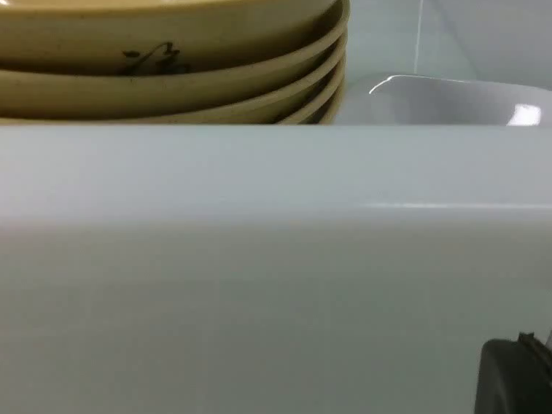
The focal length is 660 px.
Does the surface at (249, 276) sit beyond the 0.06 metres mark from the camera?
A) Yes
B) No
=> A
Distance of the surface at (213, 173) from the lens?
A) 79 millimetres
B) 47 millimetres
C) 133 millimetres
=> C
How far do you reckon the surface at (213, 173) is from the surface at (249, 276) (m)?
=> 0.024 metres
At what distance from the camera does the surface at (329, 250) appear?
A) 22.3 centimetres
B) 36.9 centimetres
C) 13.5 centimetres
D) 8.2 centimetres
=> C
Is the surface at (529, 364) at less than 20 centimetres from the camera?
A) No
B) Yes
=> B
